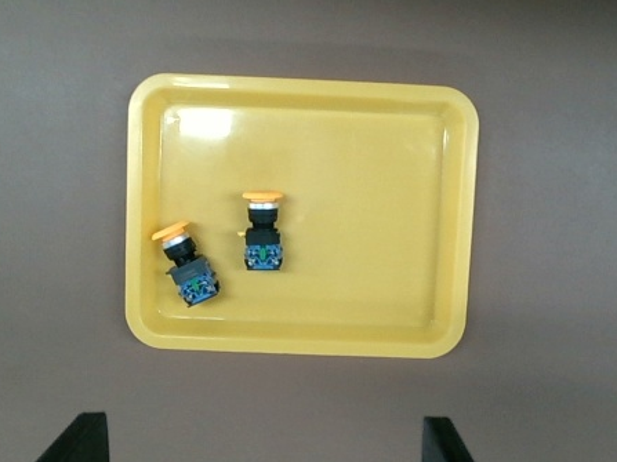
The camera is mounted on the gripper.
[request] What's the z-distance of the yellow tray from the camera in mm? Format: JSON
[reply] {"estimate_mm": 542}
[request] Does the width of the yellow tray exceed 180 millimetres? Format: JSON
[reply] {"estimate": true}
